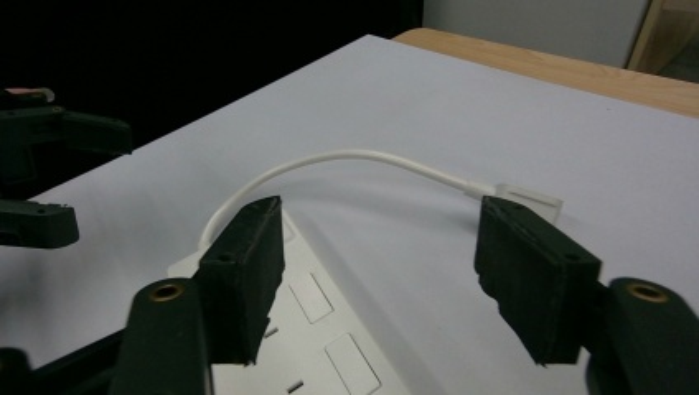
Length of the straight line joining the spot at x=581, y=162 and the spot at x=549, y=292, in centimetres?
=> 23 cm
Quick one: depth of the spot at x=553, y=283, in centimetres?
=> 7 cm
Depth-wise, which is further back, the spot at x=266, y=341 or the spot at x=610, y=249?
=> the spot at x=610, y=249
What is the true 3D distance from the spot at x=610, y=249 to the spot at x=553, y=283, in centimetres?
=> 18 cm
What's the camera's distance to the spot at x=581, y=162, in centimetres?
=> 26 cm
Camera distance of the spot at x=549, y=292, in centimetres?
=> 7 cm
